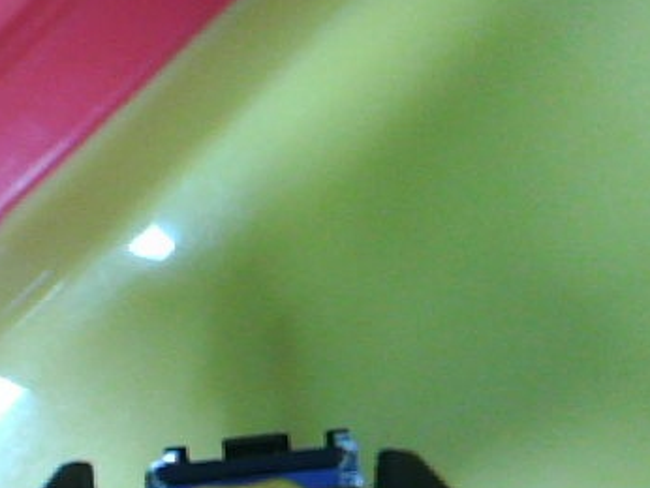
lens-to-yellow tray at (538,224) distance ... 161 millimetres
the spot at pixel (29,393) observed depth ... 155 millimetres
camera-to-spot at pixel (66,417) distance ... 156 millimetres
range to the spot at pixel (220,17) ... 125 millimetres
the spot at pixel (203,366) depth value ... 158 millimetres
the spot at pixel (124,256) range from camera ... 154 millimetres
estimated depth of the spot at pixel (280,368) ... 159 millimetres
